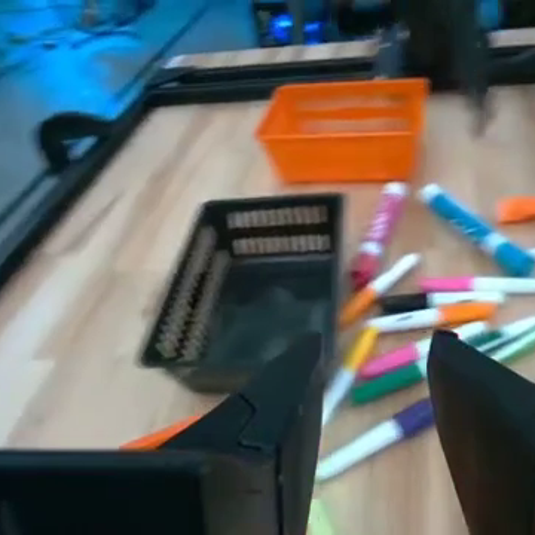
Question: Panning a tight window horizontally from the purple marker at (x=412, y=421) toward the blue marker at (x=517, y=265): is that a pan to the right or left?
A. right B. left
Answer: A.

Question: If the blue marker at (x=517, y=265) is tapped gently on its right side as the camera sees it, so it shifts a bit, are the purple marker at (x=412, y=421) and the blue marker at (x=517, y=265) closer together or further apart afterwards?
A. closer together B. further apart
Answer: A.

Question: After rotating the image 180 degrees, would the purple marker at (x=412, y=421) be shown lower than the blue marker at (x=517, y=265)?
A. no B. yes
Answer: A.

